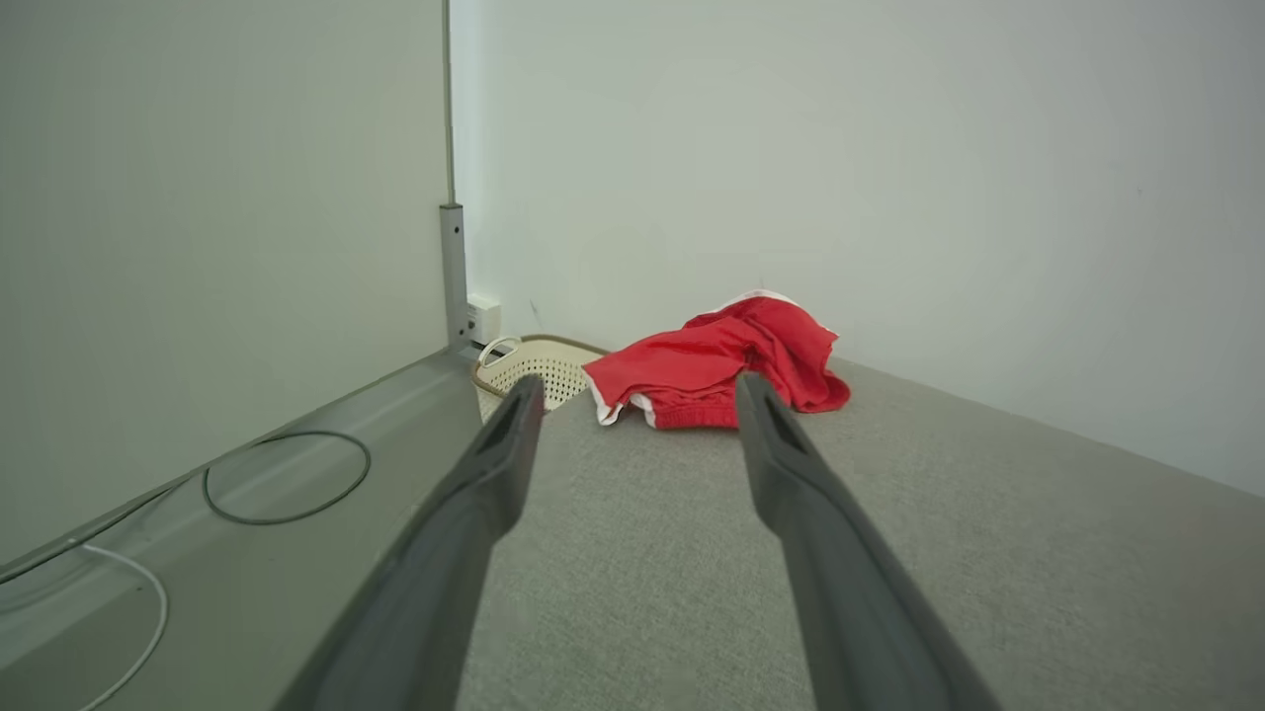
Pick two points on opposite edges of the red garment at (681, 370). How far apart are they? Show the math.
Real size: about 21.6 cm
Endpoints: (591, 387), (831, 344)
Size in the image = sqrt((831 - 591)^2 + (387 - 344)^2) = 244 px
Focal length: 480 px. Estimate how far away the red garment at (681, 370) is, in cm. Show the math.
Distance from the camera = focal length * real size / size in the image = 480 * 21.6 / 244 = 42.5 cm
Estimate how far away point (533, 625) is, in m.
0.26
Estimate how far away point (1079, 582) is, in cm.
27.2
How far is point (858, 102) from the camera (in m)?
0.61
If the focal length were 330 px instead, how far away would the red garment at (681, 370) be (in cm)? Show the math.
Distance from the camera = focal length * real size / size in the image = 330 * 21.6 / 244 = 29.2 cm
